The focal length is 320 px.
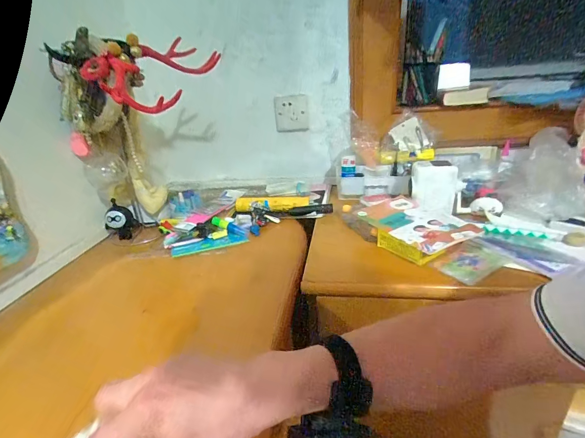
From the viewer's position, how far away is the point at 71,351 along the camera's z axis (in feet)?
1.439

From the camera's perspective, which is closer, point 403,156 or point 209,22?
point 403,156

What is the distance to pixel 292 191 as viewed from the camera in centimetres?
81.9

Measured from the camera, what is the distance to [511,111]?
0.763m

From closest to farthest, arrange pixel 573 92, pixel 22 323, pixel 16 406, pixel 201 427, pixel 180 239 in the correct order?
pixel 201 427 < pixel 16 406 < pixel 22 323 < pixel 180 239 < pixel 573 92

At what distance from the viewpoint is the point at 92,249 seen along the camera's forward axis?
26.34 inches

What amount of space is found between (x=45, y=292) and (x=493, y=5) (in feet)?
3.663

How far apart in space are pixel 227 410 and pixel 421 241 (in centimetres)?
38.7

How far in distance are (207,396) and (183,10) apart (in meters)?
1.011

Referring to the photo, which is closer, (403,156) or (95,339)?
(95,339)

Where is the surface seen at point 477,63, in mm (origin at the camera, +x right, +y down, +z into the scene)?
(530, -447, 931)

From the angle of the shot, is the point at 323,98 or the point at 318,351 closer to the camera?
the point at 318,351

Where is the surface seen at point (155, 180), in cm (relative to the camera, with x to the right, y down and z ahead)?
(-41.2, -11.5, 97.7)

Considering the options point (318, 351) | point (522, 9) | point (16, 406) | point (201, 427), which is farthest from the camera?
point (522, 9)

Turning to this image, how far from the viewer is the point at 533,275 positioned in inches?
18.73

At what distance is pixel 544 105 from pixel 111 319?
99.2cm

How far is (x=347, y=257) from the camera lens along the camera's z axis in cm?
60.4

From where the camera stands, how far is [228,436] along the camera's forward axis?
22.7 cm

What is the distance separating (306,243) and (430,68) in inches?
21.56

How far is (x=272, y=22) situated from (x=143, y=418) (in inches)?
31.07

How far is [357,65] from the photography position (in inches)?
29.80

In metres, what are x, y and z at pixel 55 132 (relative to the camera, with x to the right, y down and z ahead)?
(-0.471, -0.171, 0.644)
